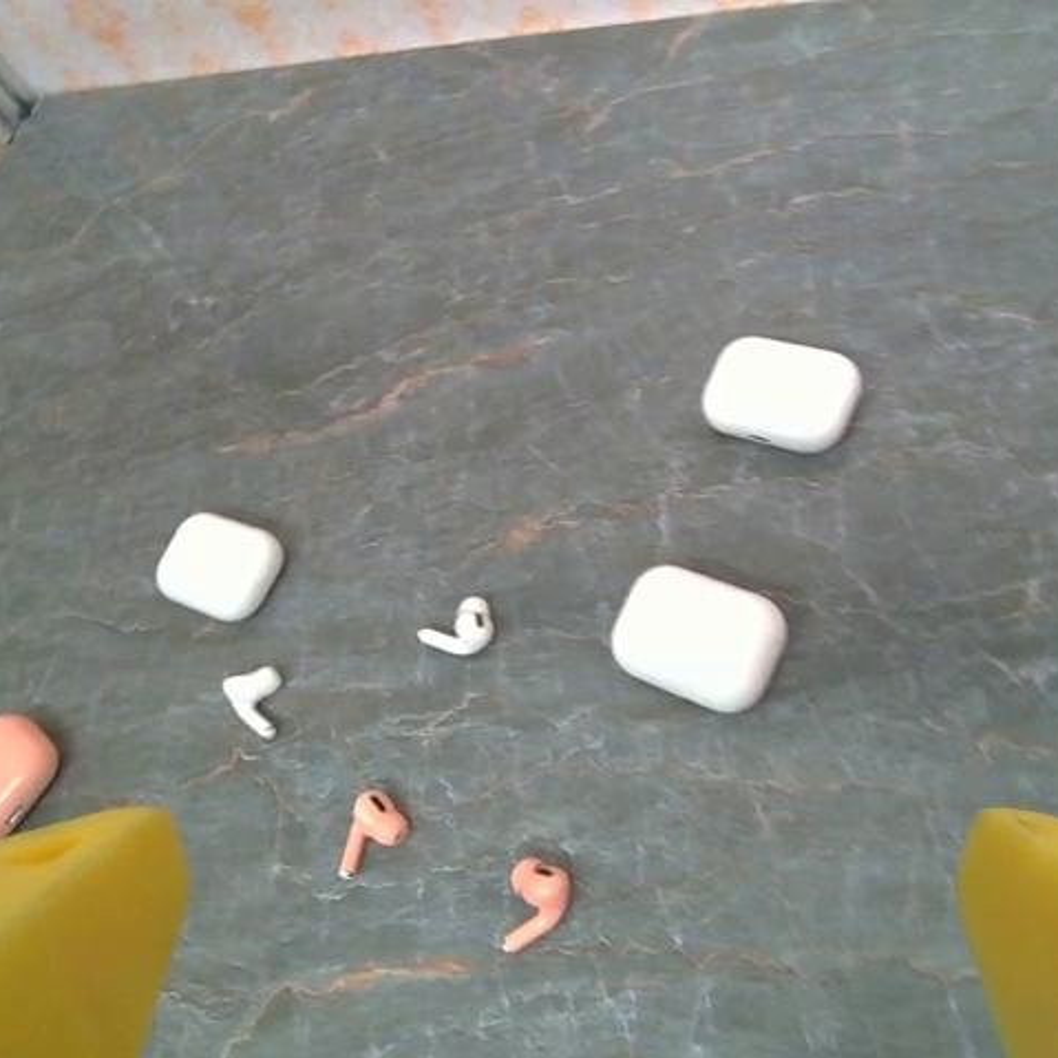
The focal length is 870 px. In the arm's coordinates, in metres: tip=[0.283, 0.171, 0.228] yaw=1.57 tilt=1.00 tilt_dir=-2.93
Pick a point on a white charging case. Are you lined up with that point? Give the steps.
White charging case: at (703, 639)
Spot straight below the gripper: (781, 951)
Error right in the picture: about -0.013 m
Error up in the picture: about 0.099 m
Picture right, in the arm's axes = (cos(yaw), sin(yaw)) = (cos(1.57), sin(1.57)) = (0.001, 1.000)
Picture up, in the arm's axes = (-sin(yaw), cos(yaw)) = (-1.000, 0.001)
Move = error right * picture right + error up * picture up = -0.013 * (0.001, 1.000) + 0.099 * (-1.000, 0.001) = (-0.099, -0.013) m
New position = tip + move = (0.283, 0.171) + (-0.099, -0.013) = (0.184, 0.158) m
Length of the move = sqrt((-0.099)^2 + (-0.013)^2) = 0.100 m
Lined up (within 0.02 m)? 0.100 >= 0.02, so no
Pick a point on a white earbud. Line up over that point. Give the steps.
White earbud: at (473, 635)
Spot straight below the gripper: (781, 951)
Error right in the picture: about -0.105 m
Error up in the picture: about 0.115 m
Picture right, in the arm's axes = (cos(yaw), sin(yaw)) = (cos(1.57), sin(1.57)) = (0.001, 1.000)
Picture up, in the arm's axes = (-sin(yaw), cos(yaw)) = (-1.000, 0.001)
Move = error right * picture right + error up * picture up = -0.105 * (0.001, 1.000) + 0.115 * (-1.000, 0.001) = (-0.115, -0.105) m
New position = tip + move = (0.283, 0.171) + (-0.115, -0.105) = (0.168, 0.066) m
Length of the move = sqrt((-0.115)^2 + (-0.105)^2) = 0.156 m
Lined up already (within 0.02 m)? 0.156 >= 0.02, so no
